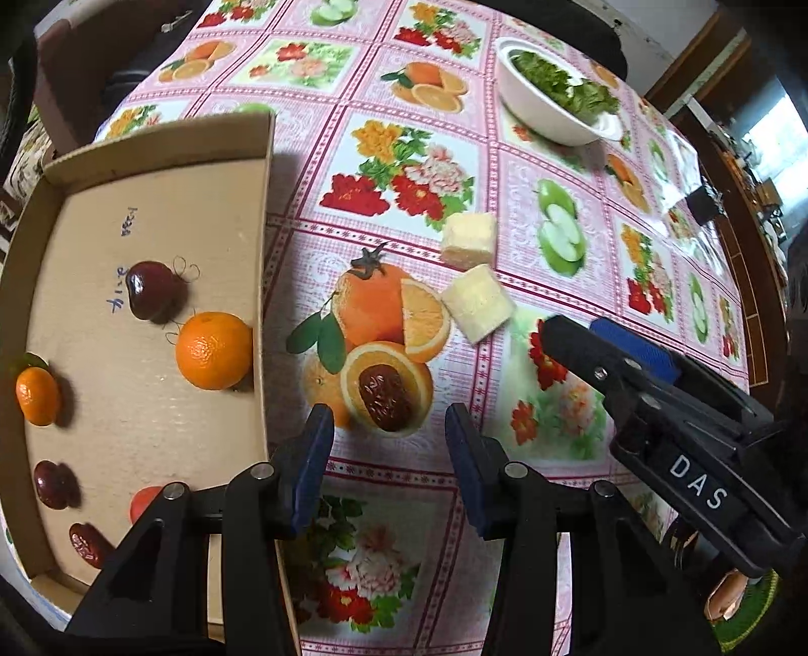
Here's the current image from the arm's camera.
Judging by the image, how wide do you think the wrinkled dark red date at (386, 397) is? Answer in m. 0.020 metres
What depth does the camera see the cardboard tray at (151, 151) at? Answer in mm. 134 millimetres
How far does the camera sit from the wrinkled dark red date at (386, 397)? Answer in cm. 13.4 centimetres
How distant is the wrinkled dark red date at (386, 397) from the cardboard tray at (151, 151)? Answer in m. 0.214 metres
